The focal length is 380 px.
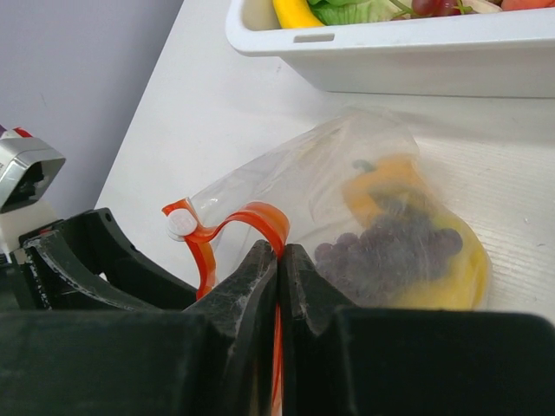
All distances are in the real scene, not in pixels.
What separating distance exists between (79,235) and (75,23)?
44.9cm

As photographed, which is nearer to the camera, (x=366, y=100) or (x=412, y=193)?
(x=412, y=193)

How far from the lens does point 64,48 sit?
572 mm

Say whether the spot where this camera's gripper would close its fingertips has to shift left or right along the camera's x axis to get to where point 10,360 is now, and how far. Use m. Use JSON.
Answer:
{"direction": "left", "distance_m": 0.023}

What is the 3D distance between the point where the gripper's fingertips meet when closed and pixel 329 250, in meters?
0.193

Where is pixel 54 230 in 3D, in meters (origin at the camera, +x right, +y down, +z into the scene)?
(-0.141, 0.015, 0.237)

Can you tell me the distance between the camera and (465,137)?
14.32 inches

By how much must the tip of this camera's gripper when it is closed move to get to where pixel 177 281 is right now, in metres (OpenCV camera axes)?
(-0.080, 0.040, 0.148)

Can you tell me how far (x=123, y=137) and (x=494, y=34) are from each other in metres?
0.620

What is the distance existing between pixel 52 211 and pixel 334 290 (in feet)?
0.819

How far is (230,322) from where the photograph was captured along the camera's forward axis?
7.2cm

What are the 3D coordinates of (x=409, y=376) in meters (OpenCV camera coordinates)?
(0.011, 0.014, 0.030)

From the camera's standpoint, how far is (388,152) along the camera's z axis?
1.258ft

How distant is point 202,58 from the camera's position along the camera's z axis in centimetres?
59.9

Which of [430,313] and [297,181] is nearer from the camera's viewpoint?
[430,313]

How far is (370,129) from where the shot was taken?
0.400 meters

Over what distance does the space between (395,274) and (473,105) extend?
0.625 feet

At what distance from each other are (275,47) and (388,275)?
0.726 ft

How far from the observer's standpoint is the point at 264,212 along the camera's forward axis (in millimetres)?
154

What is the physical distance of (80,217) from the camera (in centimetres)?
28.5

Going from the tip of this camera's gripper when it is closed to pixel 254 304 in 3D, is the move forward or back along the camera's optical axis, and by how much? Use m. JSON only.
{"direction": "back", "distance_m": 0.066}

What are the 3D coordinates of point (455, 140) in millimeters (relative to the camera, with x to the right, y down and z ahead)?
(178, -67, 368)

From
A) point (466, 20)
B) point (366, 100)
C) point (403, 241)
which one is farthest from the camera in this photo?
point (366, 100)

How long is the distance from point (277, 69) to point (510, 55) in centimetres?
30.2

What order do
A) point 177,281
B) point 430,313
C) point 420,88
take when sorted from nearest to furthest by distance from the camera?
1. point 430,313
2. point 177,281
3. point 420,88

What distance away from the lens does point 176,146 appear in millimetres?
580

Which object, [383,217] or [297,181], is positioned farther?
[297,181]
